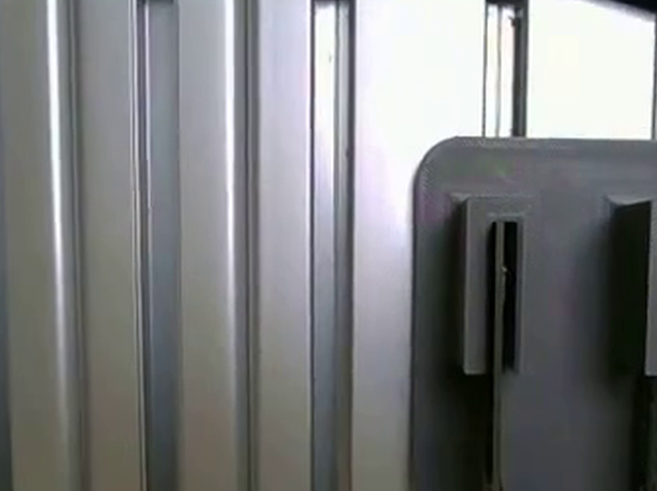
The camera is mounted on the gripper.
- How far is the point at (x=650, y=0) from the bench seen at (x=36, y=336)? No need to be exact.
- roughly 16 cm
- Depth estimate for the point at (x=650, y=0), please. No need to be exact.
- roughly 18 cm
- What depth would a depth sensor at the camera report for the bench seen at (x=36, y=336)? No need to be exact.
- roughly 19 cm
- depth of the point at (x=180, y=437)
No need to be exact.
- roughly 18 cm
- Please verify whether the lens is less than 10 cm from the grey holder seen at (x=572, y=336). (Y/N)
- N
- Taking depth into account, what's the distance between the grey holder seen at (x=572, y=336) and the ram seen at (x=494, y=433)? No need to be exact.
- roughly 3 cm
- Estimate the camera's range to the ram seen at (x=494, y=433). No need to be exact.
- roughly 16 cm
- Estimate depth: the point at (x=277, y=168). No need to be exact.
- roughly 18 cm
